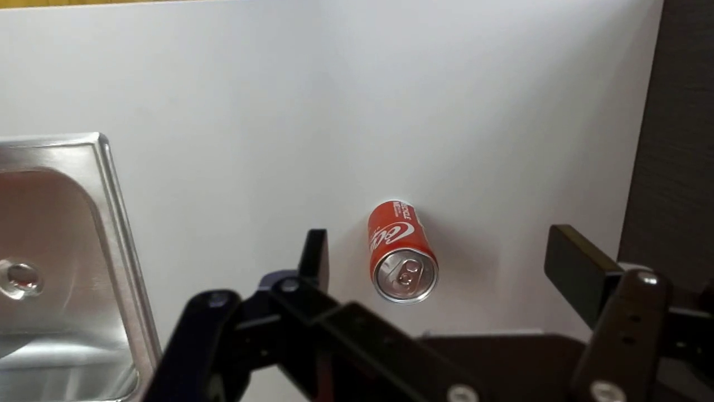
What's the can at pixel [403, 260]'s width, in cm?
5.1 centimeters
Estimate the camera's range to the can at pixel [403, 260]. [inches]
13.4 inches
